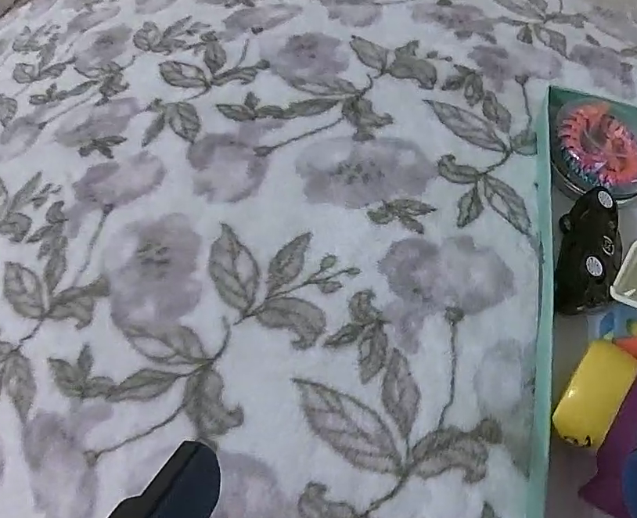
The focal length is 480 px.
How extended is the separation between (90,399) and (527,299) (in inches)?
9.23

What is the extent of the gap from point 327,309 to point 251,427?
6.8 cm

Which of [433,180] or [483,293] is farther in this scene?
[433,180]

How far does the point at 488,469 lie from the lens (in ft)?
0.62

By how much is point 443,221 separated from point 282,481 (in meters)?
0.16

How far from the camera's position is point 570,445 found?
184 millimetres

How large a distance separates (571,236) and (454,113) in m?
0.12

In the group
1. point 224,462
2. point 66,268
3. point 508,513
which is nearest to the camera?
point 508,513

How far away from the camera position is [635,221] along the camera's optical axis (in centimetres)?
24.3

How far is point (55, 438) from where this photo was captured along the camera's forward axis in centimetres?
21.6

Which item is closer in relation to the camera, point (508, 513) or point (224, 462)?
point (508, 513)

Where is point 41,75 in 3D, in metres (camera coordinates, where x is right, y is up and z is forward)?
(-0.282, 0.183, 0.395)

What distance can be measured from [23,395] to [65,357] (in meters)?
0.04

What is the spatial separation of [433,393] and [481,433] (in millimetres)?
29

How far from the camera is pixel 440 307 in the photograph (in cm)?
23.1

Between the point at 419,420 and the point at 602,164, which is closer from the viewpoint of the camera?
the point at 419,420

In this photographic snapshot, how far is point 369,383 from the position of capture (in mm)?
216

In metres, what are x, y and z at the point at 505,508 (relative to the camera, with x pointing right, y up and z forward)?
(0.079, -0.109, 0.178)

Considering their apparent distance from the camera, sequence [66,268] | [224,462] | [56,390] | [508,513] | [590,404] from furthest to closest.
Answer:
[66,268], [56,390], [224,462], [508,513], [590,404]

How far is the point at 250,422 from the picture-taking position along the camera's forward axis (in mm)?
212

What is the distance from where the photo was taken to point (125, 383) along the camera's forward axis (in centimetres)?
22.8

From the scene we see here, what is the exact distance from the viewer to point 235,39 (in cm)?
36.9

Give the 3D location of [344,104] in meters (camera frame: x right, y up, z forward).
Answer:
(0.014, 0.104, 0.312)
